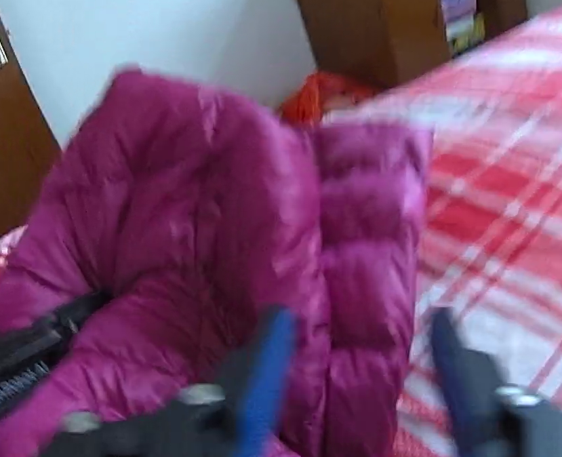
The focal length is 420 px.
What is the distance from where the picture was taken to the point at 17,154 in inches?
51.21

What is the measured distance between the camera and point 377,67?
166.5cm

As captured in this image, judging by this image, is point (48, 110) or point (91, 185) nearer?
point (91, 185)

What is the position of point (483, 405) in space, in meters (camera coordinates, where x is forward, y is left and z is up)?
(0.072, -0.038, -0.036)

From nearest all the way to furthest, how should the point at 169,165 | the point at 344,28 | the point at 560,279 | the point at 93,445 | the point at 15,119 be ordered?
the point at 93,445 < the point at 560,279 < the point at 169,165 < the point at 15,119 < the point at 344,28

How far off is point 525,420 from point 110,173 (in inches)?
7.91

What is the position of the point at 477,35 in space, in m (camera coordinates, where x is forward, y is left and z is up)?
(1.872, -0.981, 1.001)

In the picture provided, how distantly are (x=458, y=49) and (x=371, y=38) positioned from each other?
1.875 feet

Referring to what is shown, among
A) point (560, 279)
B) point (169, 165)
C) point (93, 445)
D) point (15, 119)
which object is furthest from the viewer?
point (15, 119)

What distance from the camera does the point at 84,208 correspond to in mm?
196

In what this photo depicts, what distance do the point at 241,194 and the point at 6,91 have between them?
4.879 feet

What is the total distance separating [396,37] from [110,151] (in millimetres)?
1612

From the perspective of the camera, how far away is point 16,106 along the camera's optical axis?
1.249 m

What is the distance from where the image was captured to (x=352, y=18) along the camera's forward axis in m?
1.618

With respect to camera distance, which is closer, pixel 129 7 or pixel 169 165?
pixel 169 165

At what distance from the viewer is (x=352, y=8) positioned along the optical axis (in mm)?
1574

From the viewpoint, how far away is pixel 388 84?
1671 mm

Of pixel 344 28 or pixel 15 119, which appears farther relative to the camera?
pixel 344 28

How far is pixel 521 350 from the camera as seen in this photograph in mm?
133

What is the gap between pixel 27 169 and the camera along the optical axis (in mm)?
1342

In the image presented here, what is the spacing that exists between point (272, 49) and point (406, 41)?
62.8cm

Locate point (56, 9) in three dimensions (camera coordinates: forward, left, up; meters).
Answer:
(1.328, 0.909, 0.813)

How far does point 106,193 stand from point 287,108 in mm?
1730
